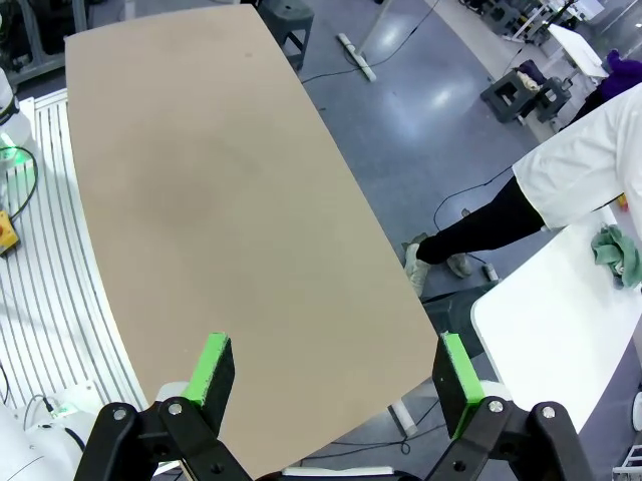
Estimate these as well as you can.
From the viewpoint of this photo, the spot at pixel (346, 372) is 0.687 meters away.
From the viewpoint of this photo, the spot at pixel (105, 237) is 0.614 meters away.
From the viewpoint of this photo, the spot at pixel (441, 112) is 2.511 meters away.
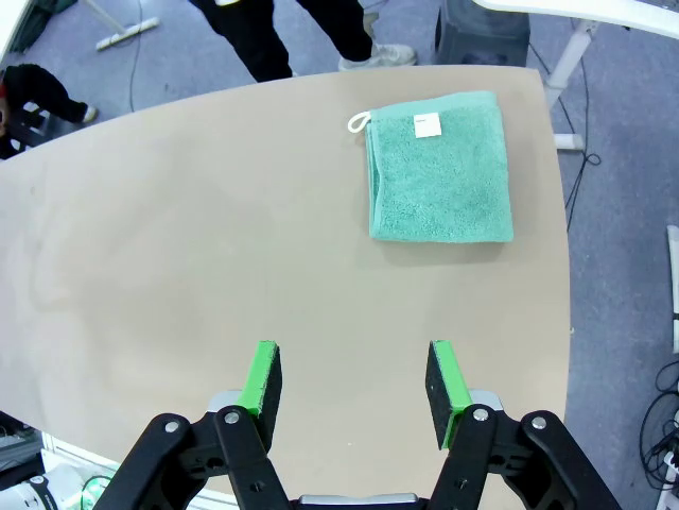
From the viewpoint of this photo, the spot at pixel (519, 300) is 0.422 meters away.
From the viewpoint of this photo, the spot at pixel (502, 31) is 0.915 meters away.
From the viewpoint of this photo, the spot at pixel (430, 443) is 0.426 meters away.
